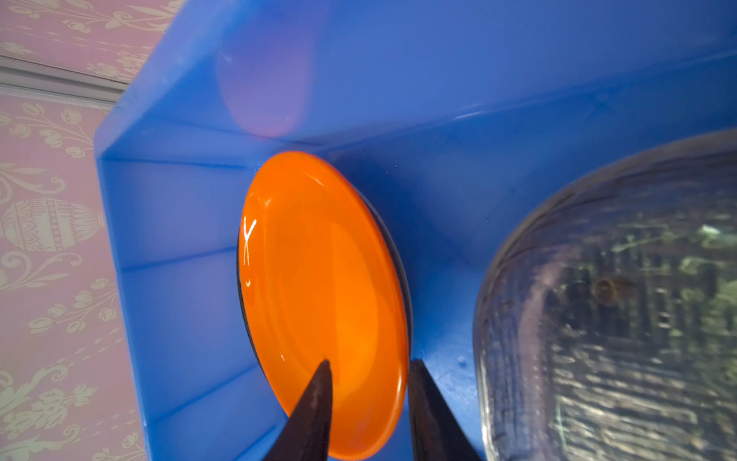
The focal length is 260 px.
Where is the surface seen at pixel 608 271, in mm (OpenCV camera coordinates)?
(71, 11, 78)

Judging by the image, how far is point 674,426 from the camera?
3.22 inches

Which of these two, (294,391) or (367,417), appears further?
(294,391)

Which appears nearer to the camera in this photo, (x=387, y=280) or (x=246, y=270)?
(x=387, y=280)

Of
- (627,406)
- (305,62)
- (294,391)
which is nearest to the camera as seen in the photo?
(305,62)

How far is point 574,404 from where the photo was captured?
3.69 inches

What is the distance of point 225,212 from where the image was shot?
0.660ft

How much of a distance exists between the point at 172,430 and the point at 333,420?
121 mm

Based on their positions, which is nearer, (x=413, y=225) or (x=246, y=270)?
(x=413, y=225)

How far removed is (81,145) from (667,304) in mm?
704

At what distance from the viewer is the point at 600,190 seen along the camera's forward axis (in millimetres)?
70

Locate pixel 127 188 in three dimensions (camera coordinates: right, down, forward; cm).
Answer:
(-14.6, -2.4, 15.8)

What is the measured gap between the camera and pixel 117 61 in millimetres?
394

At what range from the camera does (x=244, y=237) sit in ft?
0.588

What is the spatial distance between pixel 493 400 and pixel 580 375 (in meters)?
0.030

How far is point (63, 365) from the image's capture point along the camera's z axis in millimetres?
438

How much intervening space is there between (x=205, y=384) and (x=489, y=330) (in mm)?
204

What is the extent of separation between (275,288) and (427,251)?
0.113 meters

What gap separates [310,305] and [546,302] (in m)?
0.130

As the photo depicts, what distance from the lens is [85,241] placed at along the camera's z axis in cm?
45.4

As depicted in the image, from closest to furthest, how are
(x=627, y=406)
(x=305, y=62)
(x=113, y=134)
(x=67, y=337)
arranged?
1. (x=305, y=62)
2. (x=627, y=406)
3. (x=113, y=134)
4. (x=67, y=337)

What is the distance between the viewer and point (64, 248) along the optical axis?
0.435 meters

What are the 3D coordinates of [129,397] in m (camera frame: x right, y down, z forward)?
(-0.455, 0.298, 0.505)
